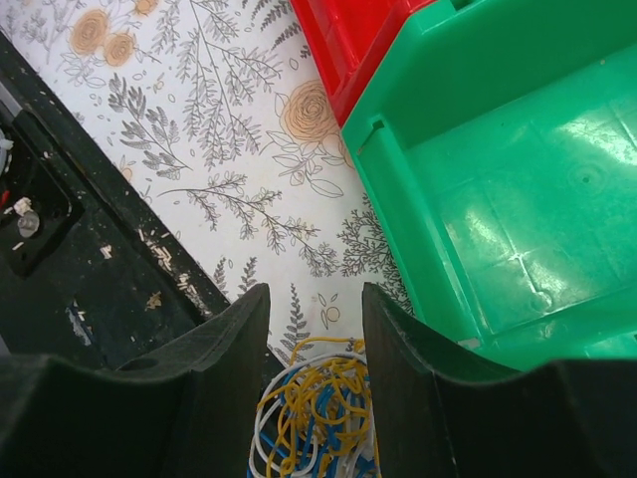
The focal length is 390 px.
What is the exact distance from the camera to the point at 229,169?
0.24m

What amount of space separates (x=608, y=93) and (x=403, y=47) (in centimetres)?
10.7

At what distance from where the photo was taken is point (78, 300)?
10.38 inches

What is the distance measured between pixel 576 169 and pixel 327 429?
0.526 feet

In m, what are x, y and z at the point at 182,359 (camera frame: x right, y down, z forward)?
(-0.027, 0.023, 0.077)

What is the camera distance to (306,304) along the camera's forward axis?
0.680 ft

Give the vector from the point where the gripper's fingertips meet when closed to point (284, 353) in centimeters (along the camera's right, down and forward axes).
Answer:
(-1.7, 3.9, 5.7)

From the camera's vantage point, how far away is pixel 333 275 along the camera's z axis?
20.5 centimetres

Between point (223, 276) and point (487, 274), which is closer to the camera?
point (487, 274)

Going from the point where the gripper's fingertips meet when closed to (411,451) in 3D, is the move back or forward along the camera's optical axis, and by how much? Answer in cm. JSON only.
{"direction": "back", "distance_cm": 7.7}

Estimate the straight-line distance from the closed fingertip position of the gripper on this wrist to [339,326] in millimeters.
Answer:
56

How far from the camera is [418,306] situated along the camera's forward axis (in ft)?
0.53

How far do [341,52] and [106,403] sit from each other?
0.542 ft

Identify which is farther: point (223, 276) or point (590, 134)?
point (223, 276)

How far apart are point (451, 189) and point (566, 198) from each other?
49 millimetres

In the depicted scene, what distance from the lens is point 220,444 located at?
77 millimetres

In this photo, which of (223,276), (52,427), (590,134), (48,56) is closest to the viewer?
(52,427)

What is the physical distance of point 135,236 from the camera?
26.0cm

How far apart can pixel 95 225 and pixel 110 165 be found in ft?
0.14

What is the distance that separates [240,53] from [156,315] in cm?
17.5

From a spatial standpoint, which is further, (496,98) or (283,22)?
(283,22)

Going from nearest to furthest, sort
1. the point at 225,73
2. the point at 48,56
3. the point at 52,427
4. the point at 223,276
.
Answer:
the point at 52,427, the point at 223,276, the point at 225,73, the point at 48,56

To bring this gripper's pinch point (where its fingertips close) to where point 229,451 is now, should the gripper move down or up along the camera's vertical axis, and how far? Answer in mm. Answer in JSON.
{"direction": "down", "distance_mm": 26}

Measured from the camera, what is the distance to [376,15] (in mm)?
160

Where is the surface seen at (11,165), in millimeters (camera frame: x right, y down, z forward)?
(-237, -60, 298)

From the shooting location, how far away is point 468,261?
17.7cm

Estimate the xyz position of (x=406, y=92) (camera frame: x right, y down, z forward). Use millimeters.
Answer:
(34, -58, 149)
